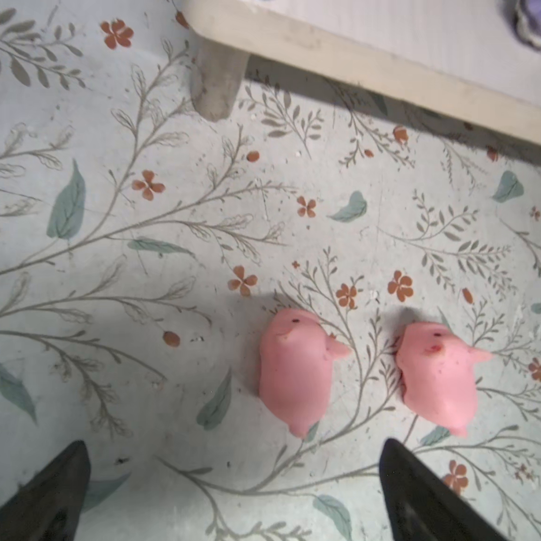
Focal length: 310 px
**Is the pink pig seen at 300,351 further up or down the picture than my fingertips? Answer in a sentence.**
In the picture, the pink pig seen at 300,351 appears further up.

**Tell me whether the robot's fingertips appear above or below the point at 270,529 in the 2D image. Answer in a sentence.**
The robot's fingertips appear above the point at 270,529 in the 2D image.

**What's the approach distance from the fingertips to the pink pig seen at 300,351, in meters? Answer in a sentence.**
Moving straight along its axis, the tool tip reaches the level of the pink pig seen at 300,351 after 0.04 meters.

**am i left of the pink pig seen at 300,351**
yes

